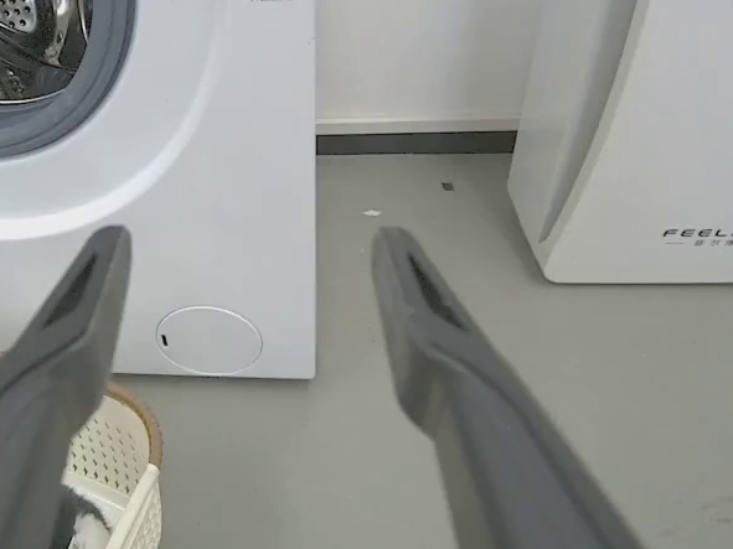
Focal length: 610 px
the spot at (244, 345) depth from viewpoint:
65.3 centimeters.
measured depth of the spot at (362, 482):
65.3 centimeters.
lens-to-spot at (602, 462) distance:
68.5 centimeters.
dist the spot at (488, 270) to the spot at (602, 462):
29.3 centimeters.
